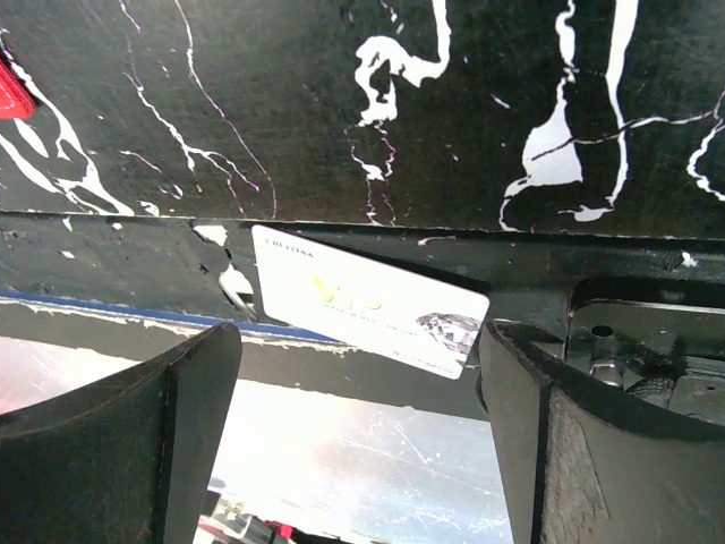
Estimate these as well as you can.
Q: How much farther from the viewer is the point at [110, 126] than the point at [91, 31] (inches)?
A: About 1.0 in further away.
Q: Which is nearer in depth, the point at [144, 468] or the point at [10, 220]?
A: Pretty sure it's the point at [144, 468].
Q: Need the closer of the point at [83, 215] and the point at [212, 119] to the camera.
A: That's the point at [212, 119].
